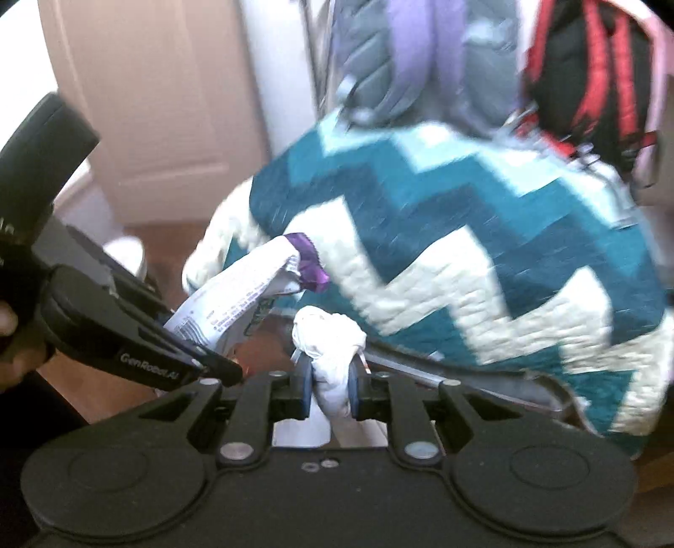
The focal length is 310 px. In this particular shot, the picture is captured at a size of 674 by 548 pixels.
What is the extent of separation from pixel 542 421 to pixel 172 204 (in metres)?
1.166

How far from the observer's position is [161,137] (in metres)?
0.781

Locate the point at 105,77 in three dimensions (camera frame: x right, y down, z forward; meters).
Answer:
(-0.698, -0.641, 0.604)

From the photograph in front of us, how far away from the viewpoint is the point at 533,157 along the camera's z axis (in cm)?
41.1

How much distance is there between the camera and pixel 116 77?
0.610 m

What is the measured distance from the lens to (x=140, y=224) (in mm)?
1100

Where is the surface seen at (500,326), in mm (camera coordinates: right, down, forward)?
(183, 43, 307)

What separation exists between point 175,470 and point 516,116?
60.8 centimetres

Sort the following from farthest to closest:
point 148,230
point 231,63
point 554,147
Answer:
point 148,230 → point 231,63 → point 554,147

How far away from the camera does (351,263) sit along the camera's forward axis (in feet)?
1.123

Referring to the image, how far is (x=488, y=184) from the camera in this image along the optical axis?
14.32 inches

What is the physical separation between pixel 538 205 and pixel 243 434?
16.12 inches

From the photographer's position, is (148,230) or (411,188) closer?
(411,188)

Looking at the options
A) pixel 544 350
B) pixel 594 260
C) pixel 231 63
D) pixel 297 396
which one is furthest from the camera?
pixel 231 63

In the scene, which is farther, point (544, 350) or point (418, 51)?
point (418, 51)

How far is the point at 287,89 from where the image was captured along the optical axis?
70.8cm

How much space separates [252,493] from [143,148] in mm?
1099

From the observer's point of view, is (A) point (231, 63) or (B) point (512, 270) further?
(A) point (231, 63)

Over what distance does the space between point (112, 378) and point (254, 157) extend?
0.719 m

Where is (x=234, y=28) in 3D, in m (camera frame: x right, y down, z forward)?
(-0.232, -0.605, 0.521)

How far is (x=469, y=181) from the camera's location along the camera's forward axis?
1.217 ft

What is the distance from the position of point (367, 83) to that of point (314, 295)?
0.372m

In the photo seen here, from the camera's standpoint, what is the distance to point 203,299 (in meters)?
0.197
